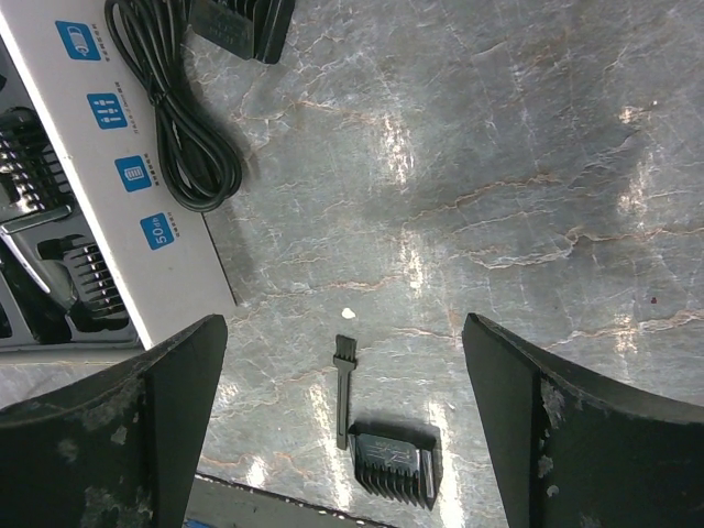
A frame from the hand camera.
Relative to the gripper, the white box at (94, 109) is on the left.
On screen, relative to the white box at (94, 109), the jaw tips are lower.
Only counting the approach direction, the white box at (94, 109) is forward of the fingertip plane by 9.3 centimetres.
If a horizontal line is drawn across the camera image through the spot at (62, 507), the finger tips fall above it.
